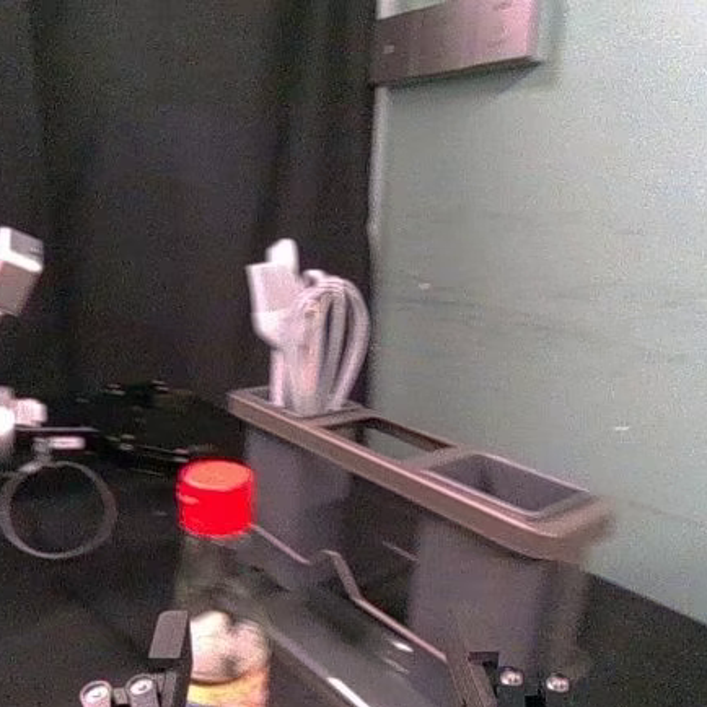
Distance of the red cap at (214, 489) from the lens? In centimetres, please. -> 25.4 centimetres
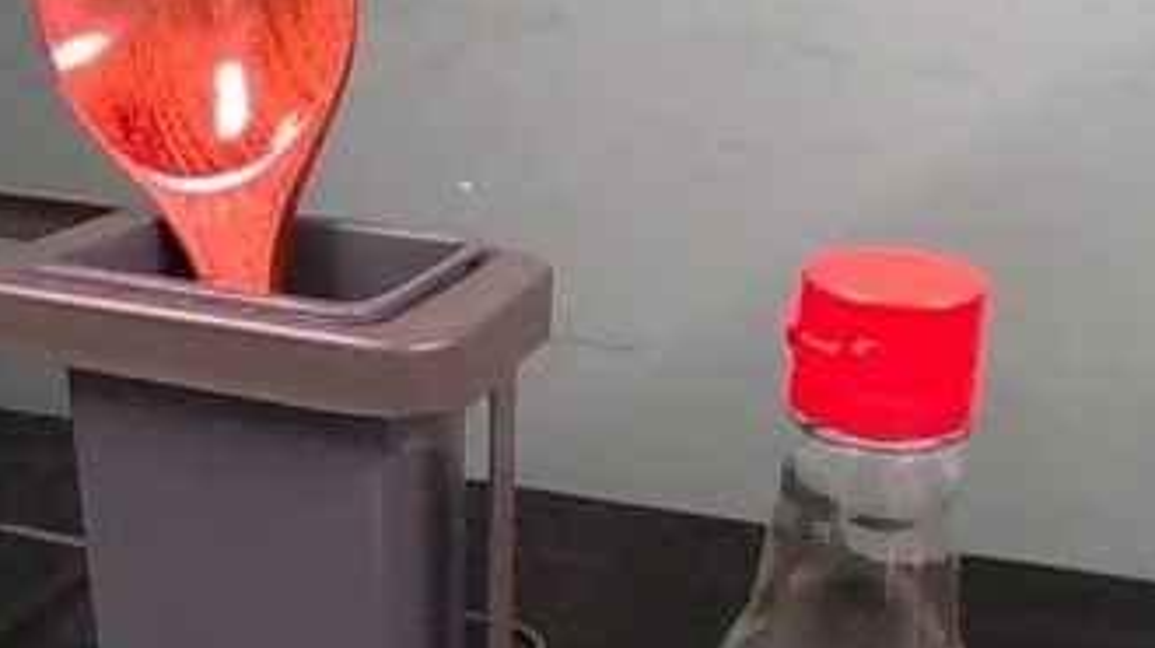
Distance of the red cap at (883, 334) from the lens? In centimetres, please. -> 20.0 centimetres
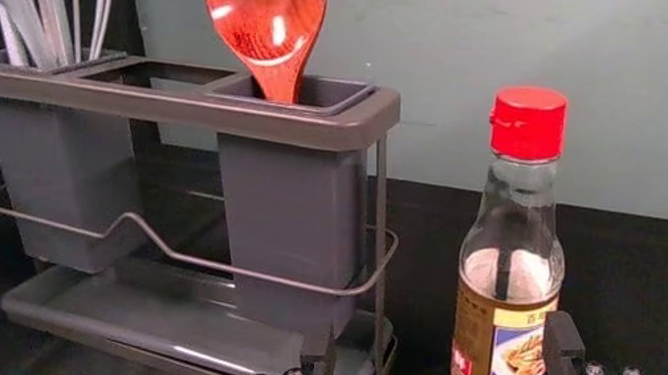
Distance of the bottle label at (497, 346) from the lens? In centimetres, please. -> 22.6 centimetres
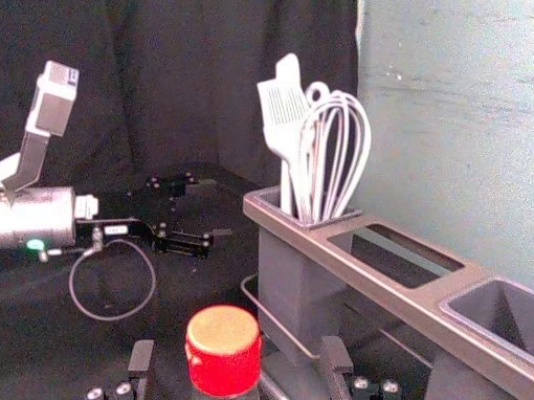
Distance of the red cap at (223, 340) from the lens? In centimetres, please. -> 15.7 centimetres
